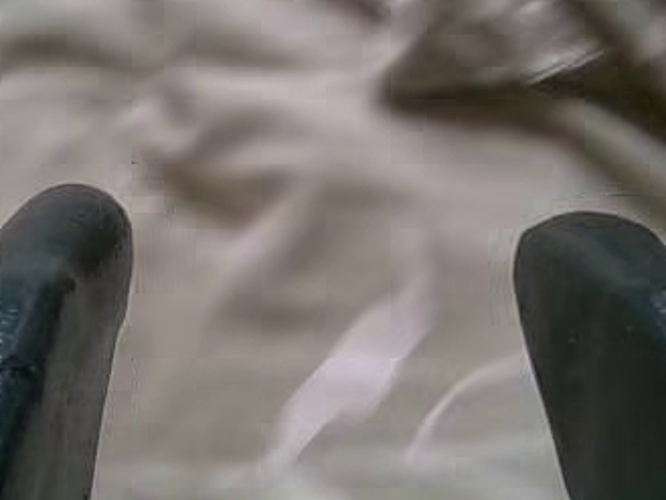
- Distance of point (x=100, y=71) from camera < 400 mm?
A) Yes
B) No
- A
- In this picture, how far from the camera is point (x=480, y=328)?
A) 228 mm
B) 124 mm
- A
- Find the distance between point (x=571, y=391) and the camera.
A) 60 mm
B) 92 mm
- B
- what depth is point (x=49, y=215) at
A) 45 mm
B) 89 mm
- B
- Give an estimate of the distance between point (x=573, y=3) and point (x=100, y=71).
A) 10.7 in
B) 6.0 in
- B
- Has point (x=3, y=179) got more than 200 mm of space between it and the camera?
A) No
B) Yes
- B
